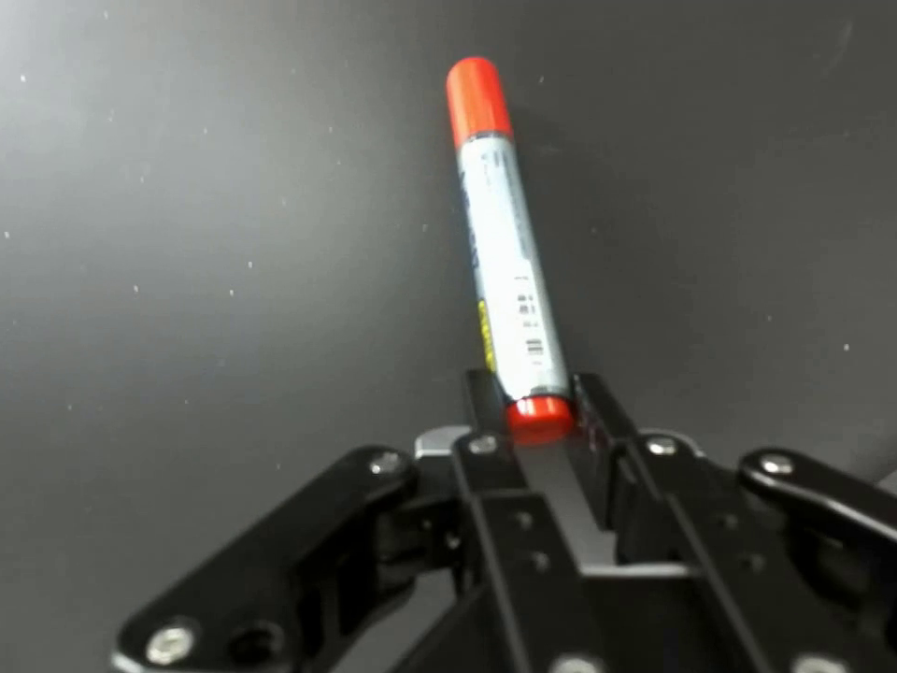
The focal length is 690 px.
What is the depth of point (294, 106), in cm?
23.5
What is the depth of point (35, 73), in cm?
23.8
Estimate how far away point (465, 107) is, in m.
0.205
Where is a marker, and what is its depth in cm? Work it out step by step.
Pixel: (513, 252)
Endpoints: (471, 251), (534, 237)
Span in pixels = √((534 − 471)² + (251 − 237)²) = 65 px
Real span ≈ 1.7 cm
Distance from the camera = focal length × real span ÷ span in pixels = 690 × 1.7 ÷ 65 = 18.0 cm
